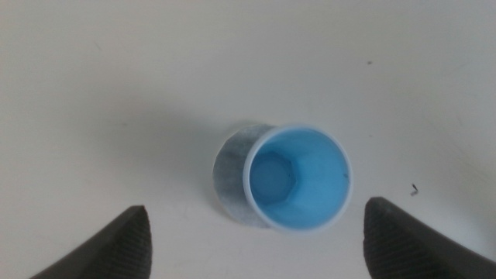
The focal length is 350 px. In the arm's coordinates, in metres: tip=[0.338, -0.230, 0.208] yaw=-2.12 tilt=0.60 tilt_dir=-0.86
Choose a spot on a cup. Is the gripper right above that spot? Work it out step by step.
Cup: pixel (298, 178)
Spot straight below the gripper: (214, 217)
Error right in the picture ≈ 0.067 m
Error up in the picture ≈ 0.028 m
Picture right, in the arm's axes = (cos(yaw), sin(yaw)) = (cos(-2.12), sin(-2.12)) = (-0.522, -0.853)
Picture up, in the arm's axes = (-sin(yaw), cos(yaw)) = (0.853, -0.522)
Move = error right × picture right + error up × picture up = 0.067 × (-0.522, -0.853) + 0.028 × (0.853, -0.522) = (-0.011, -0.072) m
New position = tip + move = (0.338, -0.230) + (-0.011, -0.072) = (0.327, -0.302) m
Distance to move = √((-0.011)² + (-0.072)²) = 0.073 m
Lined up (within 0.02 m)? 0.073 ≥ 0.02, so no
